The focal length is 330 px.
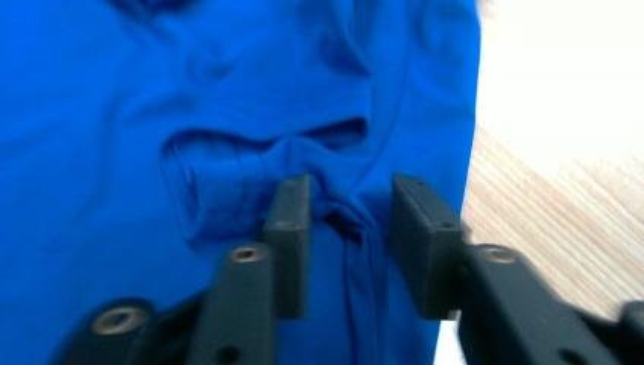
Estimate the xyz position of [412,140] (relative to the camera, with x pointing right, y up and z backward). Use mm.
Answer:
(32, 15, -113)

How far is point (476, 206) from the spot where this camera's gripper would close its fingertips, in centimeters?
4.8

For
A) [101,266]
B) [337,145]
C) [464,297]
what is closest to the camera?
[464,297]

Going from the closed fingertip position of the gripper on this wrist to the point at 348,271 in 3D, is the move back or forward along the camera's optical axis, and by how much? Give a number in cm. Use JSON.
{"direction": "back", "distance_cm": 1.9}

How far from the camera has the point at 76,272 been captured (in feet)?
0.296

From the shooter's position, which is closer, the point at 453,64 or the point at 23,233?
the point at 23,233

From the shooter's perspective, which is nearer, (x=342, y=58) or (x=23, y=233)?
(x=23, y=233)

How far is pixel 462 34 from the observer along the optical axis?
0.452 feet

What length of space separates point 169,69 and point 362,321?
0.350 feet

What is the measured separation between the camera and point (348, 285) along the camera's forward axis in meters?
0.092

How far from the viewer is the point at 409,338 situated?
0.087 metres

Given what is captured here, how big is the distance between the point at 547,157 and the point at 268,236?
0.120m

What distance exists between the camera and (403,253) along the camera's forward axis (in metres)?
0.087

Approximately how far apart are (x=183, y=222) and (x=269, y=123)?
4.2 cm

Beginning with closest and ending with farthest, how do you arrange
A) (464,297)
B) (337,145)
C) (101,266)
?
(464,297) < (101,266) < (337,145)

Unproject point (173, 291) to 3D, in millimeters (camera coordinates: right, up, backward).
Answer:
(-40, -30, -90)

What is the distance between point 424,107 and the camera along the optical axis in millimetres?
121

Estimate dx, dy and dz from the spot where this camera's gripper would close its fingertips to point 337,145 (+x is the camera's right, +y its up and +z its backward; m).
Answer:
(-0.003, 0.021, -0.001)

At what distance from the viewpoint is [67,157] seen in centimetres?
10.0

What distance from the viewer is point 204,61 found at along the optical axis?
0.122m

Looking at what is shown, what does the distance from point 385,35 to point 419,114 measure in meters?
0.040

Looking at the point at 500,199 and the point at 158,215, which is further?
the point at 500,199

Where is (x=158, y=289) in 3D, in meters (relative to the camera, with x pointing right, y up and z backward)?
(-0.045, -0.029, -0.090)

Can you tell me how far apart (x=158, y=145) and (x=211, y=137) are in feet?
0.054

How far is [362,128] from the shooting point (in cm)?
11.5

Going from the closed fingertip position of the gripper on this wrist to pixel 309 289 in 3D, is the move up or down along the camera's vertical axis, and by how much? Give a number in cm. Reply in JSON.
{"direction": "down", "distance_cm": 2.1}

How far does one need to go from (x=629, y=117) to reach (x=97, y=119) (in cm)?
21.0
